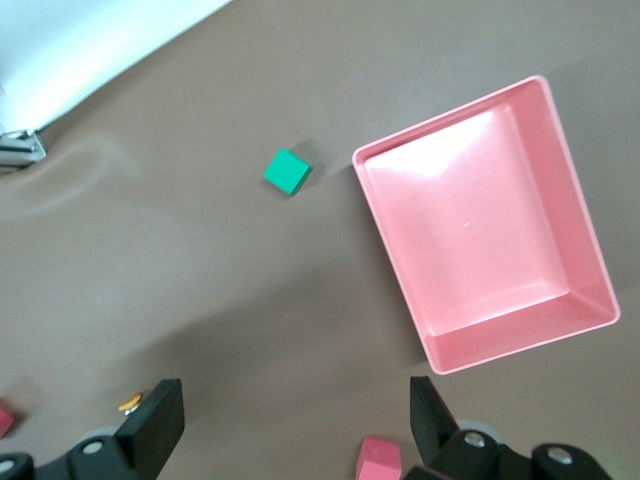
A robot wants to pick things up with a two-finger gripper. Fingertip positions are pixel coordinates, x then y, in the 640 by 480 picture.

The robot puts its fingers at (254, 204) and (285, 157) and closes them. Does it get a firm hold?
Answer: No

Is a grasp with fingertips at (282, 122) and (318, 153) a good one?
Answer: No

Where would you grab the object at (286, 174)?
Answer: [[271, 157], [309, 184]]

